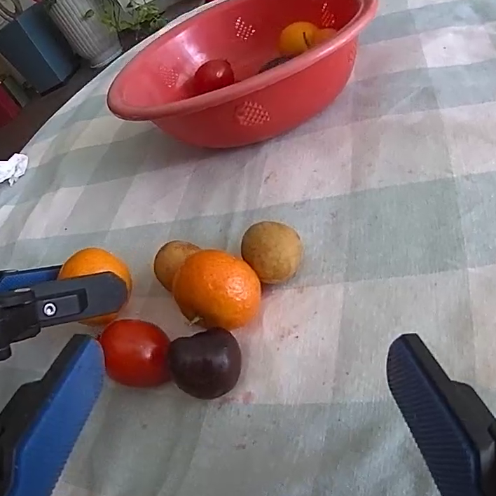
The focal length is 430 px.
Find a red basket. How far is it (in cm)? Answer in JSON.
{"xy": [239, 31], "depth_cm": 34.8}
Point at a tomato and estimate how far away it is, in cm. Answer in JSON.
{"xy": [134, 347], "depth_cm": 17.1}
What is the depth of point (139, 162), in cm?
32.7
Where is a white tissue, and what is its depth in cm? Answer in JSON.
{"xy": [9, 170], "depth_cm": 41.7}
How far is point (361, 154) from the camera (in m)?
0.226
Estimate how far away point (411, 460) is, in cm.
11.7
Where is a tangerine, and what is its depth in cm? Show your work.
Location: (215, 290)
Opposite edges: (173, 284), (260, 294)
Size in pixels = √((260 - 173)² + (294 - 284)²) = 88 px
True size ≈ 3.7 cm
Depth = focal length · true size / size in pixels = 430 · 3.7 / 88 = 18.1 cm
